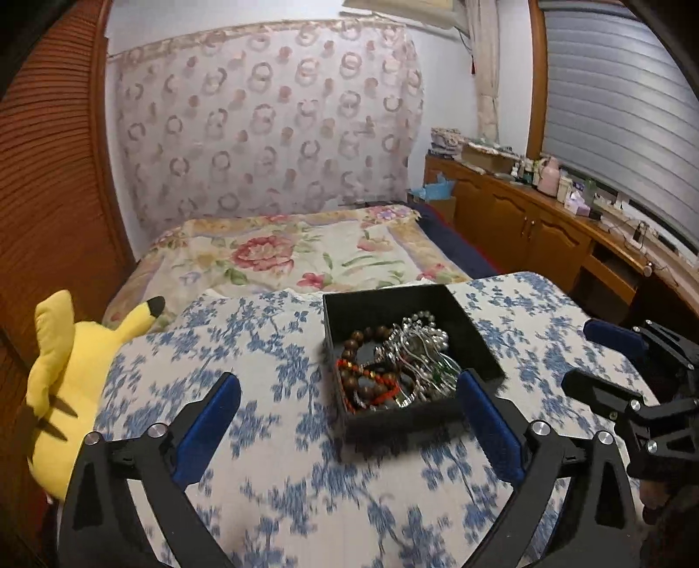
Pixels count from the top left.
[request] What distance is the surface at (277, 244) from the camera at in mm? Roughly is fine. Just the number.
[reply] 1070
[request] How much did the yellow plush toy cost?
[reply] Can't tell from the photo
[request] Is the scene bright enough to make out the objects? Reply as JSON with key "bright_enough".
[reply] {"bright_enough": true}
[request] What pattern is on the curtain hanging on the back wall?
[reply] Rings and round spots
